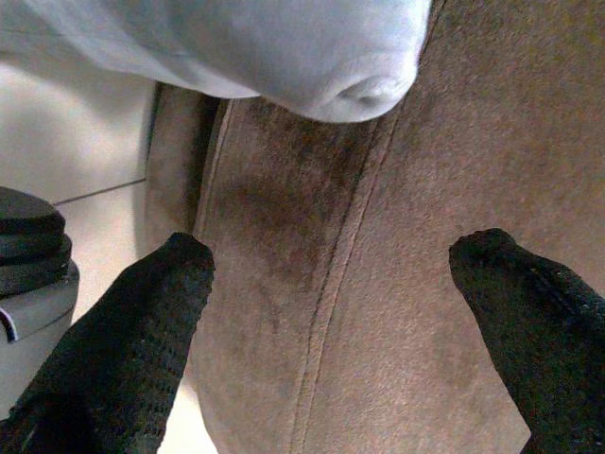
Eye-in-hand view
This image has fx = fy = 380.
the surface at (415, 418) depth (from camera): 7.9 in
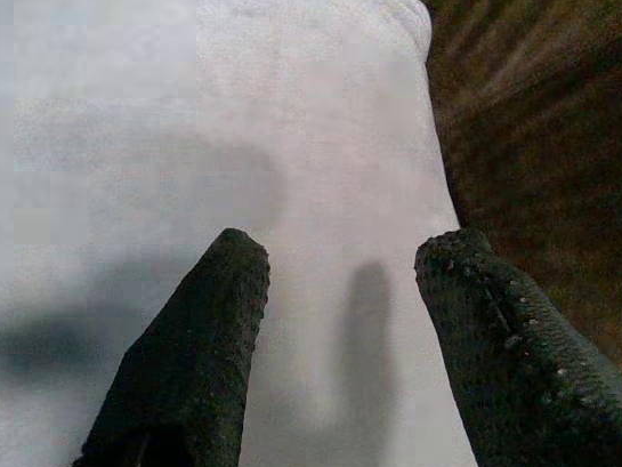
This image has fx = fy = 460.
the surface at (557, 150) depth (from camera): 17.4 in
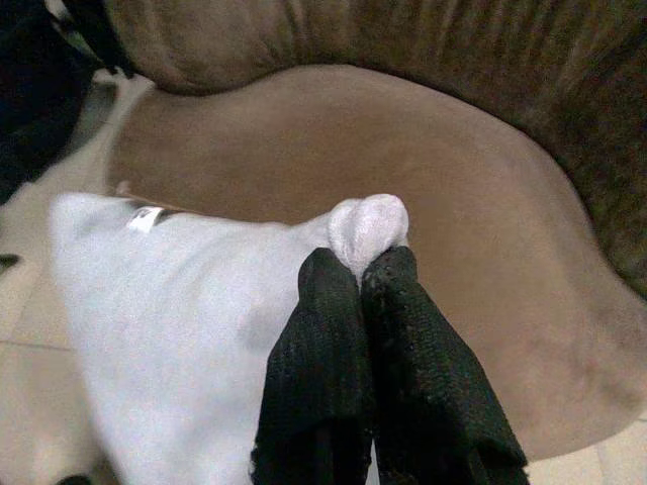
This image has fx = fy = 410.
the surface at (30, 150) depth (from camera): 36.6 in
